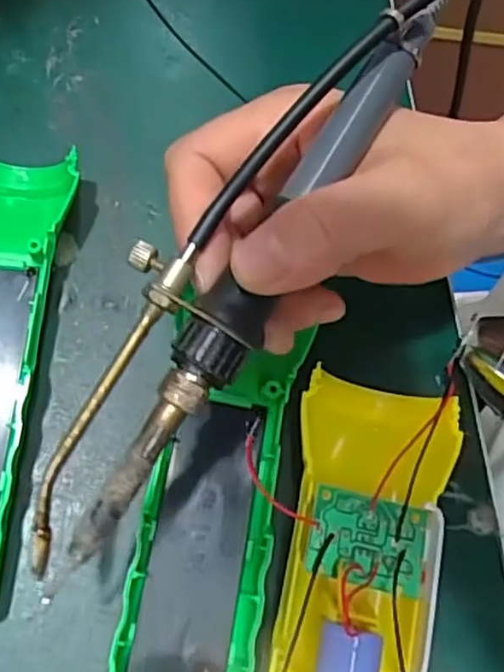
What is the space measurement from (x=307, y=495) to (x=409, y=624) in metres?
0.05

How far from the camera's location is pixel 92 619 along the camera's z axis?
230mm

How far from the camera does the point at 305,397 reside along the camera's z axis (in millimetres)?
233

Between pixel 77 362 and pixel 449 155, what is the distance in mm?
152

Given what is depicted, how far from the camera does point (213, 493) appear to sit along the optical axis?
238 mm

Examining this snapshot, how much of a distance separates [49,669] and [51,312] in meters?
0.12

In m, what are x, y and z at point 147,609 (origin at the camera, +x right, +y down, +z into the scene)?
(-0.035, 0.087, 0.227)

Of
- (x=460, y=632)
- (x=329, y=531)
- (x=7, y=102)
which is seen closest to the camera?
(x=329, y=531)

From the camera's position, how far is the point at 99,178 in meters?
0.28

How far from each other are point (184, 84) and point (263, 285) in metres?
0.17

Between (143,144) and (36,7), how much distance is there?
93 mm

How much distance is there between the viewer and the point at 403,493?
22.6 centimetres

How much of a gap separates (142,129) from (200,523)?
165 millimetres

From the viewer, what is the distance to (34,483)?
0.24 meters

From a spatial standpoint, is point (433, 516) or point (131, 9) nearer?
point (433, 516)

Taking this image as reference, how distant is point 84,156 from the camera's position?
0.28 m

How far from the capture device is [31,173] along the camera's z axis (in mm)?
264

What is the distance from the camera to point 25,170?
26.4cm

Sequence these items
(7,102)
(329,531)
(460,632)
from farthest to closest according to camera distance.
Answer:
(7,102)
(460,632)
(329,531)

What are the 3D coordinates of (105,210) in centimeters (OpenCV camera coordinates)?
(-6.2, -5.2, 27.1)

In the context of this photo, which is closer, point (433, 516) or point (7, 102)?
point (433, 516)

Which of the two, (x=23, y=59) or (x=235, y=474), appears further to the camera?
(x=23, y=59)

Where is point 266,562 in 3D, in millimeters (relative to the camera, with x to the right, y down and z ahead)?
(4, 70, 223)
